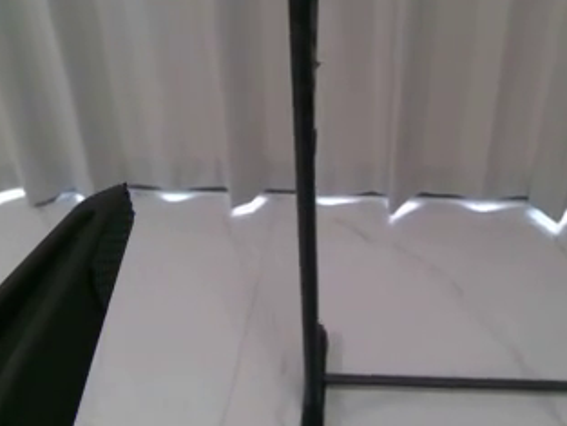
which one is more distant the point at (156, 140) or the point at (464, 55)
the point at (156, 140)
Which of the point at (341, 57) and the point at (212, 173) is at the greater distance from the camera?
the point at (212, 173)
With the point at (546, 401) as zero, what's the depth of the point at (182, 151)? Use m.
0.61 m
